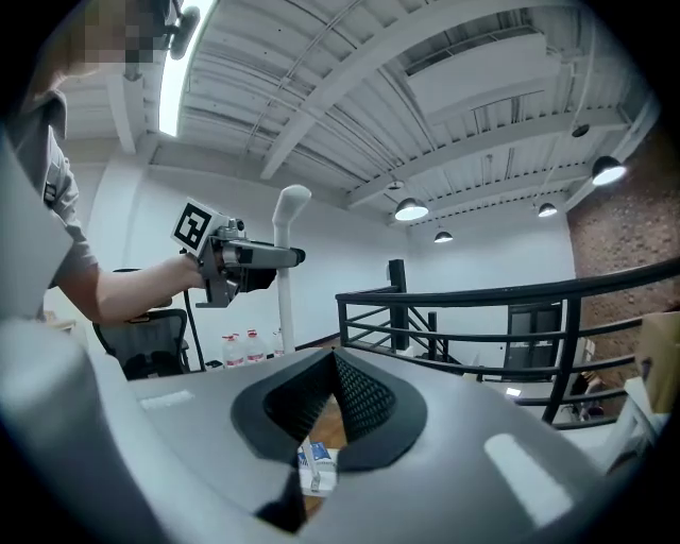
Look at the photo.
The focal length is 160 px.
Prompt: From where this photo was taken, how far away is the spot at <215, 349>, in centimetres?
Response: 163.5

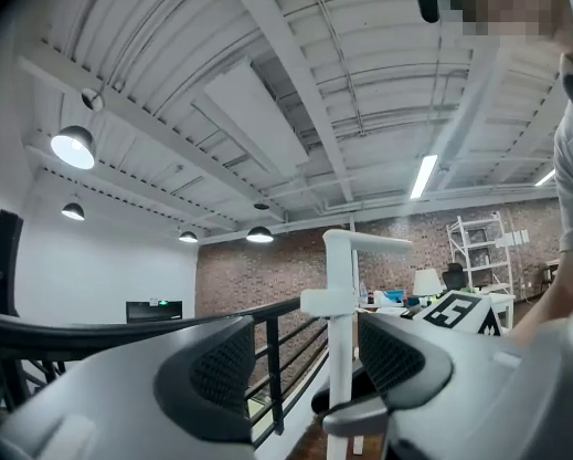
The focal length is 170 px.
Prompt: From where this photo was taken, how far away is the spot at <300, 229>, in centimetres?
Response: 445.7

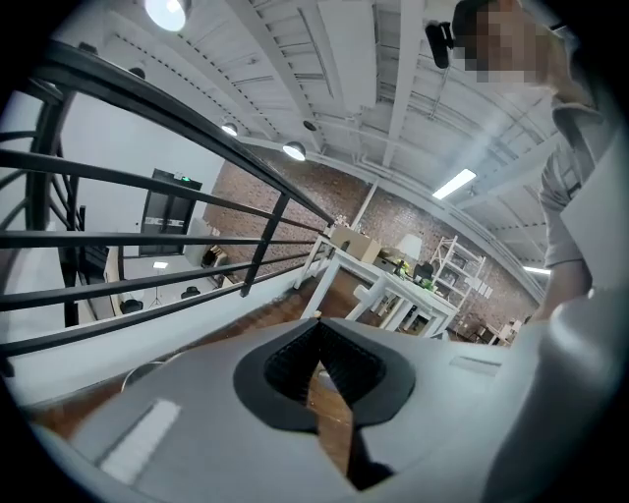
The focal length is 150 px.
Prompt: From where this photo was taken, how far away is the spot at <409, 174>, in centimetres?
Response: 319.1

